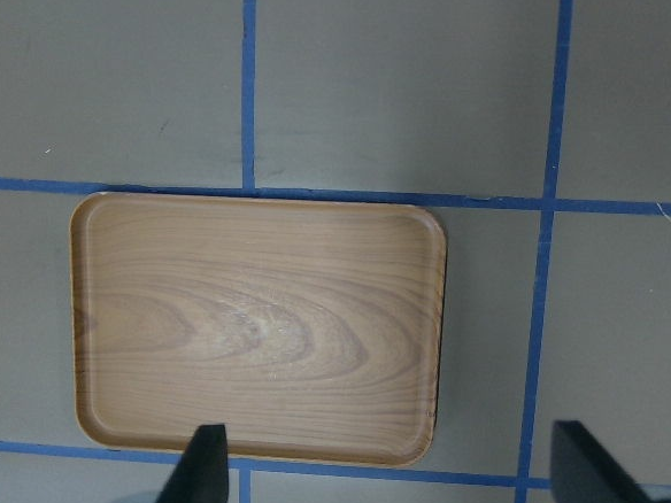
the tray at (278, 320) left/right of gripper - left
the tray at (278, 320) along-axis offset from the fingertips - 29.1 cm
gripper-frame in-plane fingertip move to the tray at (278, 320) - left 7.1 cm, down 4.0 cm
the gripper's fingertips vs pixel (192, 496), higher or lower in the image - higher
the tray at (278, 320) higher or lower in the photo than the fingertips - higher
